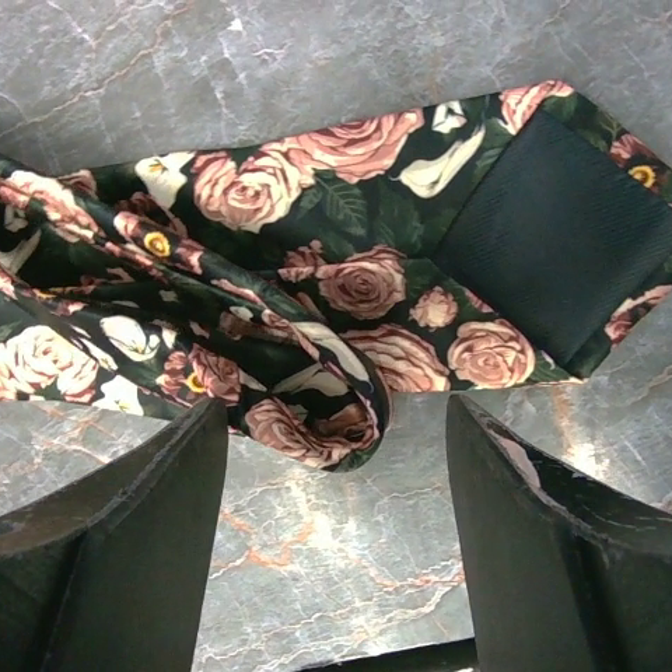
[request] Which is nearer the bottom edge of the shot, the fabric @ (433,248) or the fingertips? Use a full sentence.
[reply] The fingertips are nearer the bottom of the shot than the fabric @ (433,248).
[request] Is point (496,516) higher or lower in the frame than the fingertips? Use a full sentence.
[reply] In the frame, point (496,516) appears lower than the fingertips.
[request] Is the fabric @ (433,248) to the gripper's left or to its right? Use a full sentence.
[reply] To center on the fabric @ (433,248), the arm must translate right.
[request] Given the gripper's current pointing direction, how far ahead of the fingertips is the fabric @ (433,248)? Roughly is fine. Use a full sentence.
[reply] The fabric @ (433,248) lies ahead of the gripper tips, along the gripper axis, by 4 centimetres.
